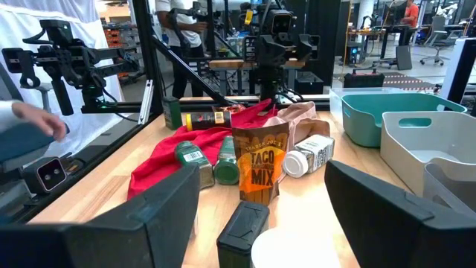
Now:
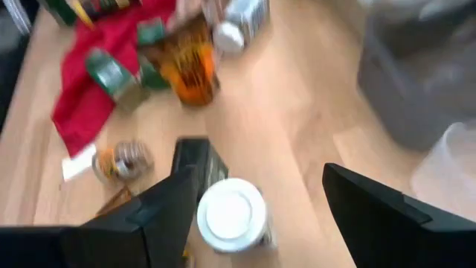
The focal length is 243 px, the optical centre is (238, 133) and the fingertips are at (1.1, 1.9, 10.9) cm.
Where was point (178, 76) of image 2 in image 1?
[250, 169]
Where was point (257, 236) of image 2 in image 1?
out of view
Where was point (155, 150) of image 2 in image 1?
[203, 226]
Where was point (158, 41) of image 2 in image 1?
[249, 134]
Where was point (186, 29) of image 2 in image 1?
[273, 132]
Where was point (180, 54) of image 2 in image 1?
[260, 151]
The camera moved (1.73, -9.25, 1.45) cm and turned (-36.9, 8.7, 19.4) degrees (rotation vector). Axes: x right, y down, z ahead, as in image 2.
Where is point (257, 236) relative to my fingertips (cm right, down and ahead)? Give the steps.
Same point in image 1: out of view, so can't triangulate
Depth by eye: about 14.3 cm
Right of the camera = (x - centre x) * depth / focal length = (257 - 238) * 14.3 / 243 = 1.1 cm
Down from the camera = (y - centre y) * depth / focal length = (236 - 133) * 14.3 / 243 = 6.1 cm
Offset = (right, down, depth) - fingertips = (1.1, 6.1, 14.3) - (1.1, 1.9, 10.9) = (0.0, 4.2, 3.4) cm
Between the fingers? no
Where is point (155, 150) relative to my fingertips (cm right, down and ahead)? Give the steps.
Same point in image 1: (203, 226)
Lens distortion: small
Corrected for the turn = (203, 226) rotated by (36.9, -8.7, -19.4) degrees = (172, 79)
Shift in y = 79 - 150 = -71 px
Pixels from centre = 79 - 133 = -54 px
Depth = (focal length * move down - pixels from centre * move ahead) / shift = (243 * (-9.25) - (-54) * 1.45) / (-71) = (-2247.75 - (-78.3)) / (-71) = -2169.45 / (-71) = 30.6 cm
Right of the camera = (x - centre x) * depth / focal length = (155 - 238) * 30.6 / 243 = -10.5 cm
Down from the camera = (y - centre y) * depth / focal length = (150 - 133) * 30.6 / 243 = 2.1 cm
Offset = (right, down, depth) - fingertips = (-10.5, 2.1, 30.6) - (1.1, 1.9, 10.9) = (-11.6, 0.2, 19.7) cm
Between the fingers? no
